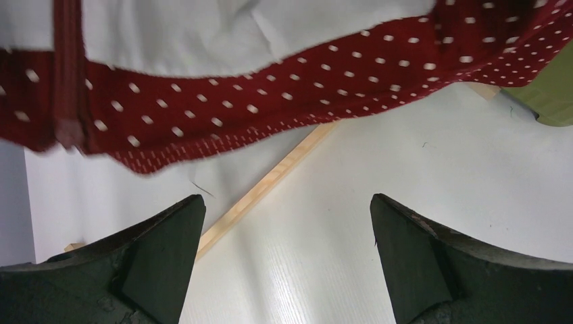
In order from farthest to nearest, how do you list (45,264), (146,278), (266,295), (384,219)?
1. (266,295)
2. (384,219)
3. (146,278)
4. (45,264)

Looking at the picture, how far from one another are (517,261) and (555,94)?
41.2cm

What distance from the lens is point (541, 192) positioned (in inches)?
15.31

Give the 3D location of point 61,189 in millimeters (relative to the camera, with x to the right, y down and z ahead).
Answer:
(-361, 41, 453)

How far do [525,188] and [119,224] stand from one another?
1.886ft

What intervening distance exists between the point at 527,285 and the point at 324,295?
365mm

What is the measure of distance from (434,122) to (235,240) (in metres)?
0.34

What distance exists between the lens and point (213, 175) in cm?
43.5

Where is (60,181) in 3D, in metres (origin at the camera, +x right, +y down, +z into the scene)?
(-0.365, 0.029, 0.457)

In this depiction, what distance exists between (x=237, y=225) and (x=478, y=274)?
0.38 meters

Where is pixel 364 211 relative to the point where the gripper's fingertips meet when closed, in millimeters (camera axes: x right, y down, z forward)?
(103, 49, 255)

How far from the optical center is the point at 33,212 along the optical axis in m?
0.45

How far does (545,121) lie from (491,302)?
1.559ft

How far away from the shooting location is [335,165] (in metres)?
0.42

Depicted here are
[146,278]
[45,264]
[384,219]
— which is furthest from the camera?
[384,219]

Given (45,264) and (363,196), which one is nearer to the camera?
(45,264)

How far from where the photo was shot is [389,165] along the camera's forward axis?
1.369 feet

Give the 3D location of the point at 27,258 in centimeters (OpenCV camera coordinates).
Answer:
(-40.0, 14.6, 43.9)

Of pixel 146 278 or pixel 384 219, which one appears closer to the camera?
pixel 146 278

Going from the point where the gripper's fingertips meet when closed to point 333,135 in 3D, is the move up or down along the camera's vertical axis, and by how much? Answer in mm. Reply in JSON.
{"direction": "up", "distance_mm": 60}

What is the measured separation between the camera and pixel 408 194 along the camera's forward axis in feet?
1.33

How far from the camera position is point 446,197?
0.40m

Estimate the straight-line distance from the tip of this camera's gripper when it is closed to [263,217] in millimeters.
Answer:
275

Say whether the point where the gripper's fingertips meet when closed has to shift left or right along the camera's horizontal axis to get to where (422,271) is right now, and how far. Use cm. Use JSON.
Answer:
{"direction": "right", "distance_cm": 4.3}

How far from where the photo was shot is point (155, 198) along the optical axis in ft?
1.42

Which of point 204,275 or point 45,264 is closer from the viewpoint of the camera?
point 45,264

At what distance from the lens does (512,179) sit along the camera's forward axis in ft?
1.30
